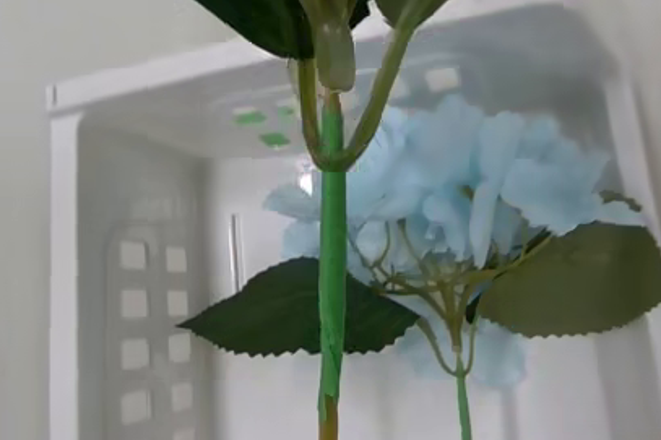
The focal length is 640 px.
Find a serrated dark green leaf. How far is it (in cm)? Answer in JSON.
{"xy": [593, 278], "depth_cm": 30.0}
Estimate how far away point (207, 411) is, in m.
0.369
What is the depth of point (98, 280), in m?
0.309
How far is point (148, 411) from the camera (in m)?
0.327
